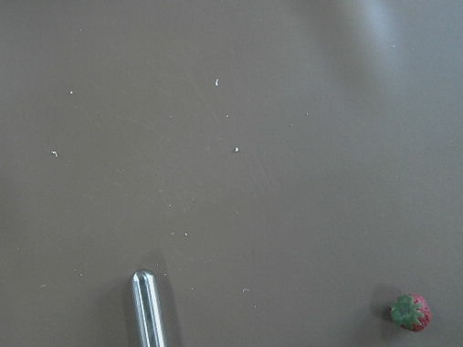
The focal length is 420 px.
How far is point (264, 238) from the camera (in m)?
0.41
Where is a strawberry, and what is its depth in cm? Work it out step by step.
Location: (409, 310)
Edges: (402, 326), (422, 296)
Span in pixels = sqrt((422 - 402)^2 + (326 - 296)^2) = 36 px
Physical span ≈ 3.1 cm
Distance from the camera = focal length * physical span / span in pixels = 420 * 3.1 / 36 = 36.2 cm
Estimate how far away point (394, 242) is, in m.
0.41
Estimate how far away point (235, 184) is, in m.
0.41
